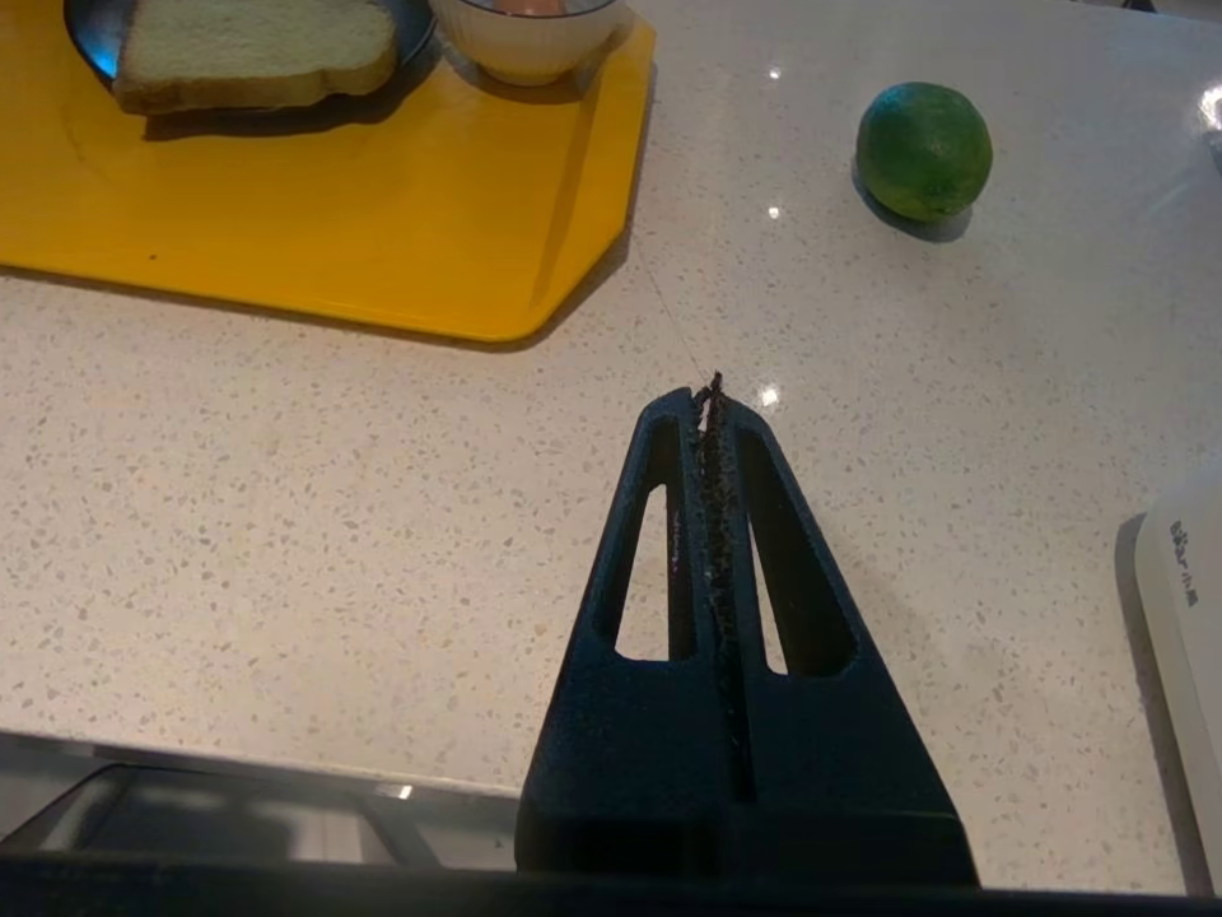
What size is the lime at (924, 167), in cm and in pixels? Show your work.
Actual size ~ 6.9 cm
Edge pixels: (924, 83), (924, 220)
Apparent size = 220 - 83 = 137 px
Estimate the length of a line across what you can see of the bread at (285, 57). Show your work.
Actual size ~ 13.3 cm
Edge pixels: (120, 57), (395, 57)
Apparent size = 395 - 120 = 275 px
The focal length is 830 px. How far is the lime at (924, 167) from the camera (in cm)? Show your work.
Depth = focal length * actual size / apparent size = 830 * 6.9 / 137 = 41.8 cm
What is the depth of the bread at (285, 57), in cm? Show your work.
Depth = focal length * actual size / apparent size = 830 * 13.3 / 275 = 40.1 cm
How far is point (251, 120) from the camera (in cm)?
44.3
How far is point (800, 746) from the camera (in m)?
0.077
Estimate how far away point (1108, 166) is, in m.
0.491
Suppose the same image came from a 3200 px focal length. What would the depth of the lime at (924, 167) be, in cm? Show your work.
Depth = focal length * actual size / apparent size = 3200 * 6.9 / 137 = 161.2 cm
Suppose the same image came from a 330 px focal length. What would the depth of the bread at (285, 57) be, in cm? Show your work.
Depth = focal length * actual size / apparent size = 330 * 13.3 / 275 = 16.0 cm
